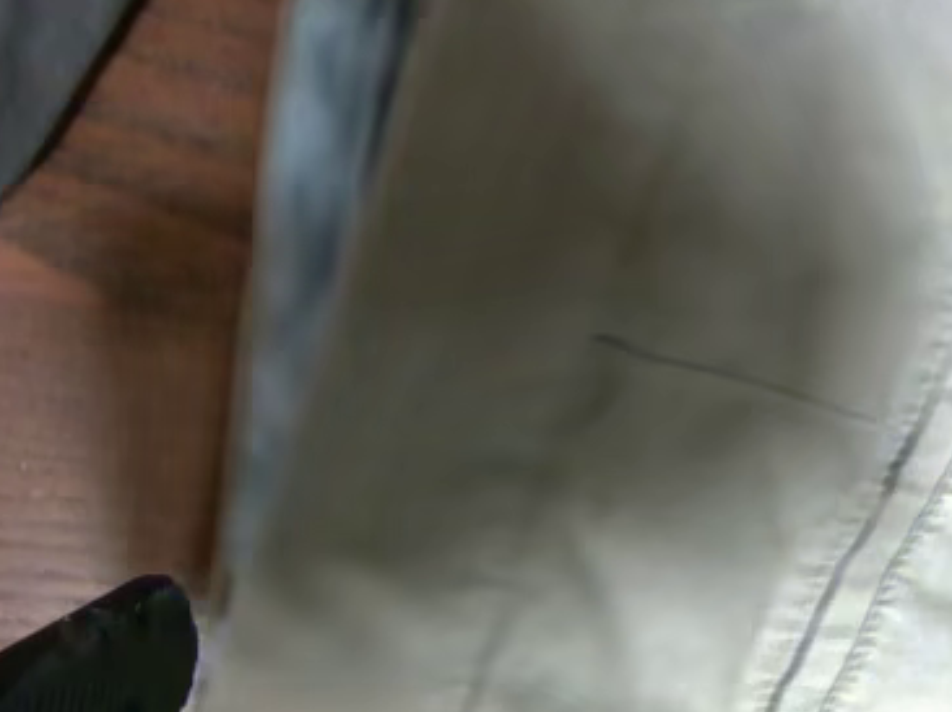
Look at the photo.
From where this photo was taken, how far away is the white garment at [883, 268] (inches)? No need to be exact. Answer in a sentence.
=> From where the picture was taken, the white garment at [883, 268] is about 8 inches away.
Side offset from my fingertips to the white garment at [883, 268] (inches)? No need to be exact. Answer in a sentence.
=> In the left-right direction, the white garment at [883, 268] is displaced from the claw by 3 inches right.
